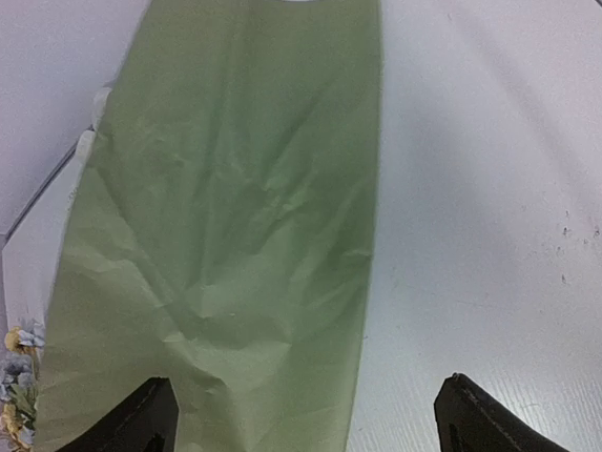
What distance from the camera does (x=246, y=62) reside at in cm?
34.3

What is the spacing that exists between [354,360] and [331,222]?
0.112 m

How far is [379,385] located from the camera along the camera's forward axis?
25.6 cm

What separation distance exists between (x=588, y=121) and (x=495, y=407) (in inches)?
9.88

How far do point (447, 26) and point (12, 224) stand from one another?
3.161 ft

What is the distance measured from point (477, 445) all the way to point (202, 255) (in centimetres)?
27.3

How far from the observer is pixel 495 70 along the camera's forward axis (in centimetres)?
24.6

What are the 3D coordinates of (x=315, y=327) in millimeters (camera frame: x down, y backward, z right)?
(82, -284, 12)

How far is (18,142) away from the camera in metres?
0.497

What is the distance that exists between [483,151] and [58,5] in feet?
1.665

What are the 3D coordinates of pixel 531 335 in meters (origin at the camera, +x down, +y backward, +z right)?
(0.078, -0.212, 0.161)

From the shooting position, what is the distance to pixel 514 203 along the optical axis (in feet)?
0.756

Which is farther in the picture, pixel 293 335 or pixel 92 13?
pixel 92 13

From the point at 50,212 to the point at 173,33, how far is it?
0.414 m

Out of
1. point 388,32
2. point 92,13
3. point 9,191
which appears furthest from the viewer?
point 9,191

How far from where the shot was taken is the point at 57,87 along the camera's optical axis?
1.459 feet

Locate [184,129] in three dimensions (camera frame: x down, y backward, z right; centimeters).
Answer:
(-9.2, -32.8, -11.2)

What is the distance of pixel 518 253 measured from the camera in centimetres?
22.4

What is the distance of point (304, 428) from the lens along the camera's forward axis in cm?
27.1

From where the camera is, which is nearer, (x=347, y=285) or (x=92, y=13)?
(x=347, y=285)

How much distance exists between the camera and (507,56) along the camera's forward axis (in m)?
0.242

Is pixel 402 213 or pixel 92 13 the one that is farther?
pixel 92 13

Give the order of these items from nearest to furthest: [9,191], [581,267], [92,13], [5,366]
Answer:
[581,267] < [92,13] < [5,366] < [9,191]
